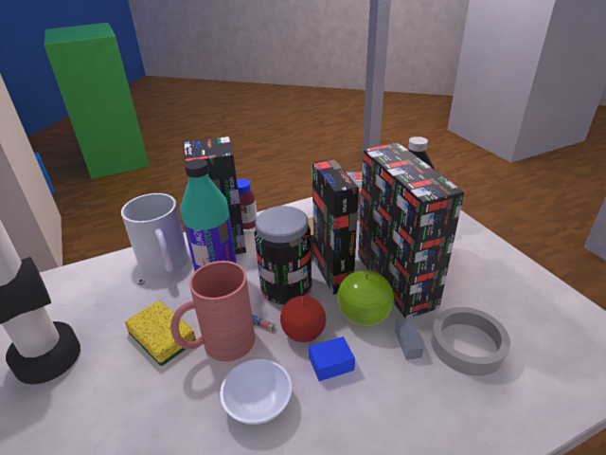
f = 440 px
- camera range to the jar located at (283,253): 23.6 inches
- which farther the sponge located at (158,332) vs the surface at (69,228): The surface at (69,228)
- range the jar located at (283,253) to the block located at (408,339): 7.9 inches
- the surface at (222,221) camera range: 24.4 inches
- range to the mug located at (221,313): 20.9 inches
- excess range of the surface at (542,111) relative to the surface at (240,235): 61.6 inches
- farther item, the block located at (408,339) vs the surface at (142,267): The surface at (142,267)
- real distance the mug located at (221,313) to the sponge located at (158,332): 4.8 inches
